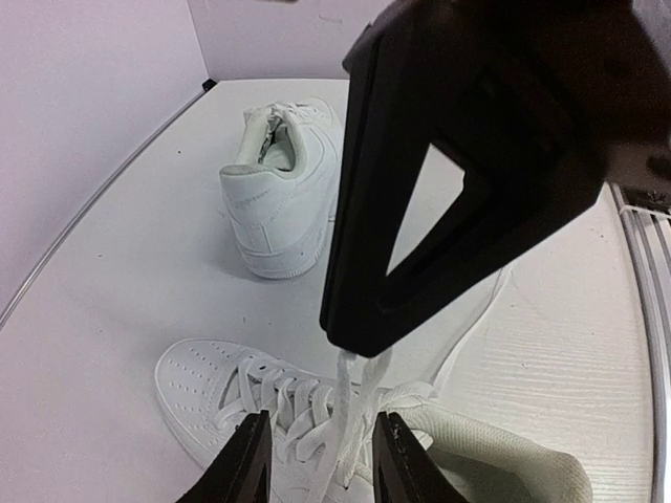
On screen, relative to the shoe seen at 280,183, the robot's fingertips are lower.
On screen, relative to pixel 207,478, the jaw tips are higher.
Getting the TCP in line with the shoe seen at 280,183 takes 3.5 centimetres to the left and 1.6 centimetres up.
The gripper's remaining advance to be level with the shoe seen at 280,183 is 19.3 centimetres.
